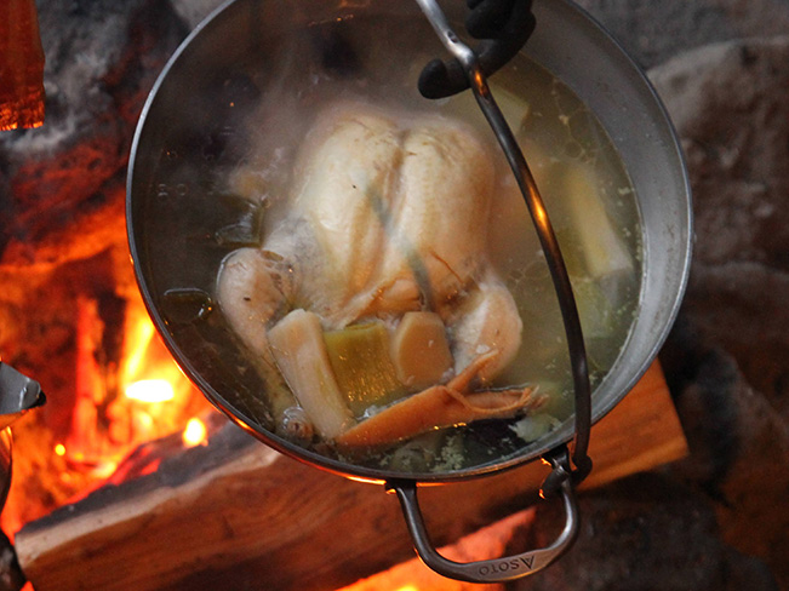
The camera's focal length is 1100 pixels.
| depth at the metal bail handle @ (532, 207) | 49.1 centimeters |
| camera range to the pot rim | 58.6 centimeters |
